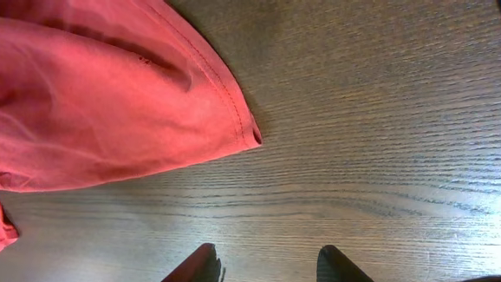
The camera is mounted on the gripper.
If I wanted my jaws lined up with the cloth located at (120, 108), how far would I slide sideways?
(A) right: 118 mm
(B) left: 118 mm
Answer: B
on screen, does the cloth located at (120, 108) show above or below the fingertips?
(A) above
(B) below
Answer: A
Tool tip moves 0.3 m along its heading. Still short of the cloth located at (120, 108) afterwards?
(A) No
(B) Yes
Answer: A
